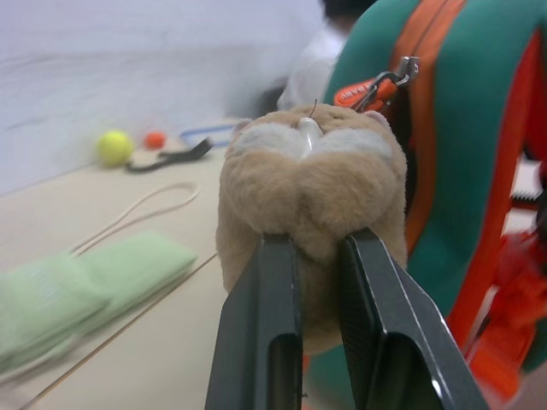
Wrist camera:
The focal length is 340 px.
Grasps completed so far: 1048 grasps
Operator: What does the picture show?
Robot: A dark two-fingered gripper holds a brown and white plush toy near a teal and orange bag, with a folded light green cloth and small balls on a pale surface behind.
Operator: Guess how far the spot at (30, 379) is from the lens. In millimeters, please.
Robot: 274 mm
Operator: From the camera's point of view, is the plush hamster at (308, 184) more than 120 mm away?
Robot: nope
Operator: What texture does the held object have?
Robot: Soft and furry
Operator: which of the spot at (230, 313) and the spot at (53, 375) does the camera see from farther away
Robot: the spot at (53, 375)
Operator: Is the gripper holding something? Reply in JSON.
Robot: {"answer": true}
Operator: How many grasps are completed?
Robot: 1048 grasps
Operator: Could you check which is nearer to the camera, the spot at (421, 318) or the spot at (241, 260)?
Robot: the spot at (421, 318)
